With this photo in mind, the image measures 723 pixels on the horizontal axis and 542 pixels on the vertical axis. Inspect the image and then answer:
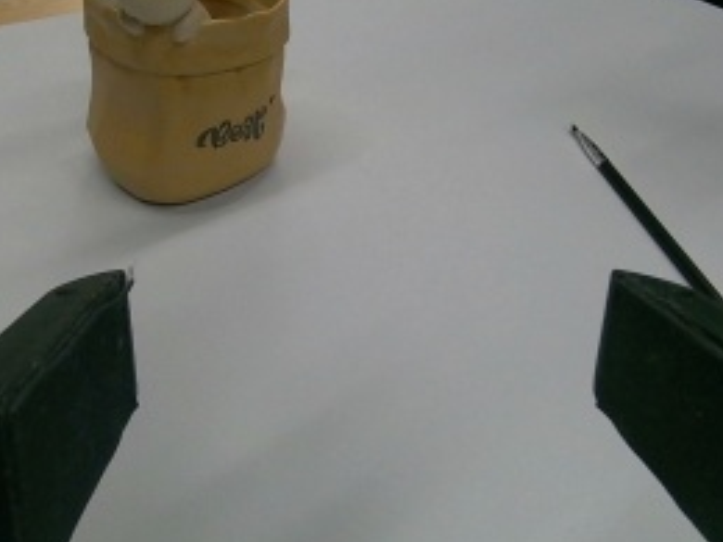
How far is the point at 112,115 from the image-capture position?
0.747ft

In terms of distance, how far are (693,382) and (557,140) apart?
281 mm

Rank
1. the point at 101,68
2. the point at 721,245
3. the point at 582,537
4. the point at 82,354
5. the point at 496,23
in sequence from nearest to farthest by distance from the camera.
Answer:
the point at 82,354 → the point at 582,537 → the point at 101,68 → the point at 721,245 → the point at 496,23

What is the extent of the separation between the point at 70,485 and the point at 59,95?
281 mm

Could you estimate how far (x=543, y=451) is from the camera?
7.80 inches

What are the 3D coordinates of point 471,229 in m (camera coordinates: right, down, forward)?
(0.048, -0.018, 0.272)

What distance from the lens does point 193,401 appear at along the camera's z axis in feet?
0.62

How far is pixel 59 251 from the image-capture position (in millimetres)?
223

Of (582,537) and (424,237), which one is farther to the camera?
(424,237)

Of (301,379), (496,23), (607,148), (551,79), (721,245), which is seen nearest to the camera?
(301,379)

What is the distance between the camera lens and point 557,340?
234 mm

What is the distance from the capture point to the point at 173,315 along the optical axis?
8.31 inches

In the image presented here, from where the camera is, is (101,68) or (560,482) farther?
(101,68)

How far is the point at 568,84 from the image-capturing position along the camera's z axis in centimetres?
39.1

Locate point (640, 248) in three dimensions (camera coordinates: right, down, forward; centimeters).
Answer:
(12.4, -1.0, 28.2)

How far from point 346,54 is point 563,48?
15.8cm

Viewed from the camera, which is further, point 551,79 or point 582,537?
point 551,79

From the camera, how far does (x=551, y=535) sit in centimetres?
17.9

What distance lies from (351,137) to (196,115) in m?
0.10

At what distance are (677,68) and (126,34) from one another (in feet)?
1.25

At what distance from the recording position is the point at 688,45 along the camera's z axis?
0.47 m

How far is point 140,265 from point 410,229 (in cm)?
11.4

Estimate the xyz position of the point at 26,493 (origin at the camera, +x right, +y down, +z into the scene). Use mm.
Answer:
(-36, 24, 62)
